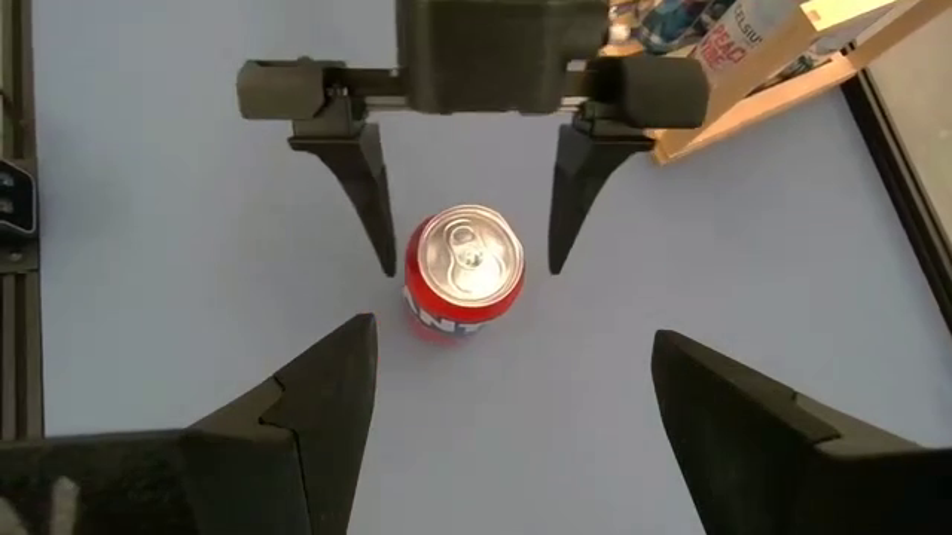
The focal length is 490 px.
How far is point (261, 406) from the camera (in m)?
0.060
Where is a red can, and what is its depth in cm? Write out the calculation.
Position in the image: (464, 272)
Endpoints: (431, 217), (491, 319)
Apparent size = sqrt((491 - 431)**2 + (319 - 217)**2) = 118 px
Real size ~ 6.0 cm
Depth = focal length * real size / apparent size = 490 * 6.0 / 118 = 24.9 cm
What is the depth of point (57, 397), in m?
0.292
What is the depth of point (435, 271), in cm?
23.9
